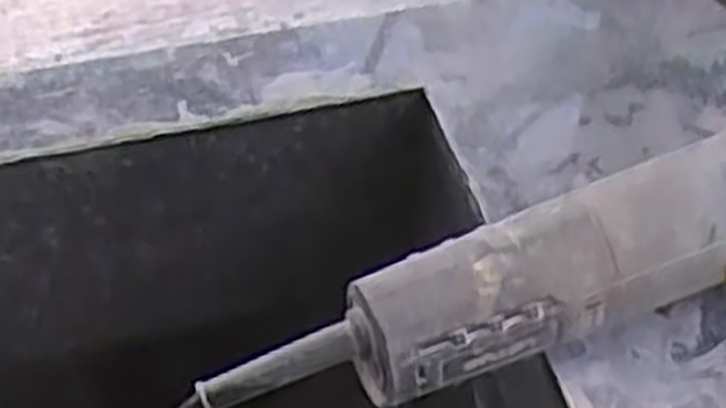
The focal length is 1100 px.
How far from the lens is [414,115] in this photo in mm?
559

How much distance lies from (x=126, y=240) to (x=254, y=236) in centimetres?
6.8

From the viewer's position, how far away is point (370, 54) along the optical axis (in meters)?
0.576

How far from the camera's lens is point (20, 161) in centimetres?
52.1

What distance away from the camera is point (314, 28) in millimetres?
599

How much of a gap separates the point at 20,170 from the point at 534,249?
0.839 ft

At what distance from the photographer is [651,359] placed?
1.489 ft

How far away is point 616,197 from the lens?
43.6 centimetres

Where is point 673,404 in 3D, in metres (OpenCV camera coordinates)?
(0.124, 0.080, 0.439)

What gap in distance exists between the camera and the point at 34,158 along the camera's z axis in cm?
52.2

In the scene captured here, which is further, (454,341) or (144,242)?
(144,242)

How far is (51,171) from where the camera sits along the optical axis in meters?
0.531

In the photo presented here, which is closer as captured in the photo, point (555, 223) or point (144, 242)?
point (555, 223)

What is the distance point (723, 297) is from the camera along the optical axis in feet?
1.532

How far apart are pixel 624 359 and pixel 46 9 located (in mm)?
370

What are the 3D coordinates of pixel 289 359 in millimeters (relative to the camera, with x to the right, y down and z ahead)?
(-27, 58, 410)

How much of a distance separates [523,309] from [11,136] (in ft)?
0.865

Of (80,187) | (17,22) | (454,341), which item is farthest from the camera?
(17,22)

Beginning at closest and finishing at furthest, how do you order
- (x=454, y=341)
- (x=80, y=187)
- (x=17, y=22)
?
(x=454, y=341) → (x=80, y=187) → (x=17, y=22)

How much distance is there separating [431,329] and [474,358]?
2.6 cm

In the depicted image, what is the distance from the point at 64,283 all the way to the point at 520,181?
0.253m

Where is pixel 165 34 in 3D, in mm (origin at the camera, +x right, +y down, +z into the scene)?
(-109, -94, 607)

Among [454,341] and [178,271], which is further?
[178,271]
